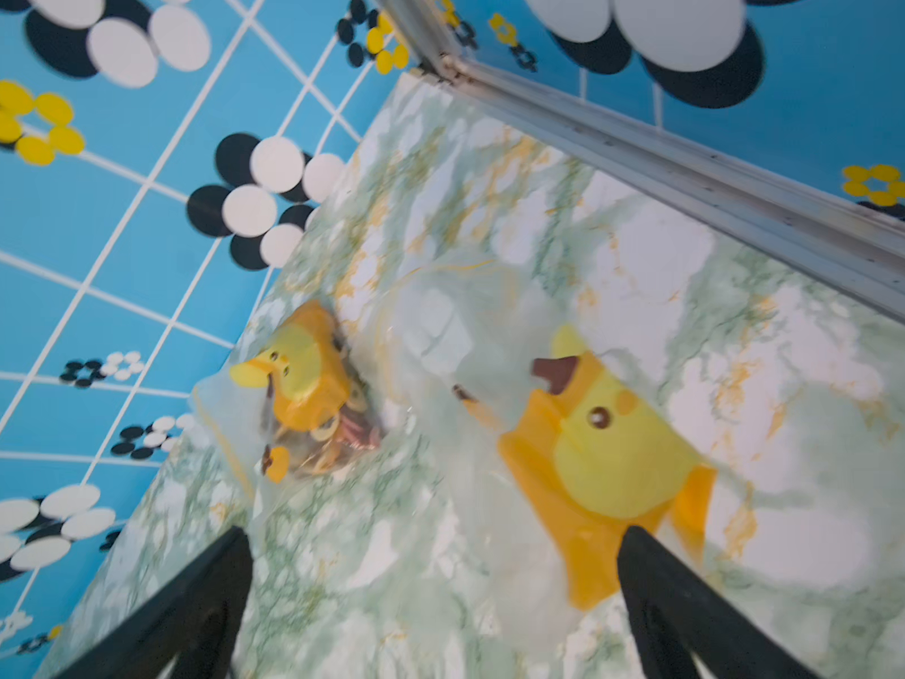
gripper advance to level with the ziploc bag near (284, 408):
20cm
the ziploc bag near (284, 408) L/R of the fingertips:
left
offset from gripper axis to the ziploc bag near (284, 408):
left by 12cm, down by 11cm
